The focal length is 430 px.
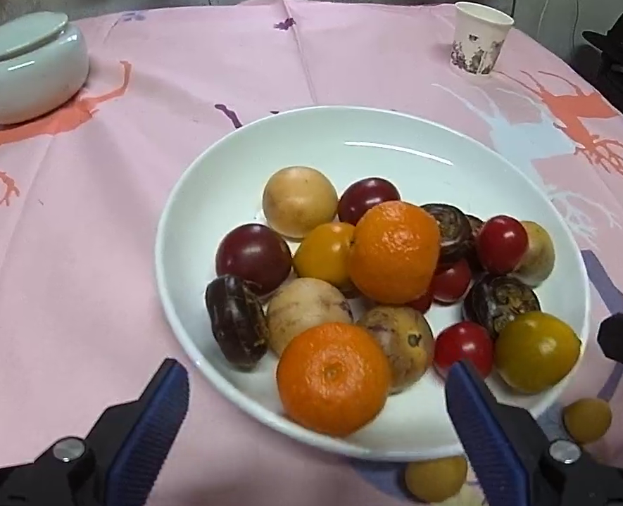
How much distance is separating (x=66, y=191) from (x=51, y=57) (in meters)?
0.161

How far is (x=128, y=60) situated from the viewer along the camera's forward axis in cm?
41.9

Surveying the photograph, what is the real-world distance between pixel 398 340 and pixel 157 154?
0.771 feet

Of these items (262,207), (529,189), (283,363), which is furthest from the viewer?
(529,189)

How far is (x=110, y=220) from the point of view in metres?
0.267

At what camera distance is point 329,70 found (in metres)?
0.427

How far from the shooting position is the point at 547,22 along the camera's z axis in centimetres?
107.5

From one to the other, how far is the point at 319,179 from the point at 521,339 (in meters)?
0.146

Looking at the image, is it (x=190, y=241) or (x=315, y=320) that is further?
(x=190, y=241)

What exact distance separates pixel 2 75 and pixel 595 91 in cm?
71.9

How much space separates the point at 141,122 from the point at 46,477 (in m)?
0.336

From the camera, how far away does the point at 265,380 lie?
198mm

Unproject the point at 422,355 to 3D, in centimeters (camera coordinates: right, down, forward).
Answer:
(5.1, 4.7, 18.9)

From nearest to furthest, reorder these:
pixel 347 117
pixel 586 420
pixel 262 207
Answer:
pixel 586 420 → pixel 262 207 → pixel 347 117

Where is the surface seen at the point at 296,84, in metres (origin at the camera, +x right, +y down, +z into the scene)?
(-0.015, -0.166, 0.404)

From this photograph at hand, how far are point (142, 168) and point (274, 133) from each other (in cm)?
10.2

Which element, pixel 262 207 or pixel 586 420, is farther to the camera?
pixel 262 207

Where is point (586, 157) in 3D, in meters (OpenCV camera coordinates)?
(0.277, -0.096, 0.366)

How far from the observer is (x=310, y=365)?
158 millimetres

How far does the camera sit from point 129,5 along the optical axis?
86.6cm

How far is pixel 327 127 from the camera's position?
1.031 feet

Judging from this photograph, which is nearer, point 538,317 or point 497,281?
point 538,317

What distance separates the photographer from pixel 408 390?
0.674 feet
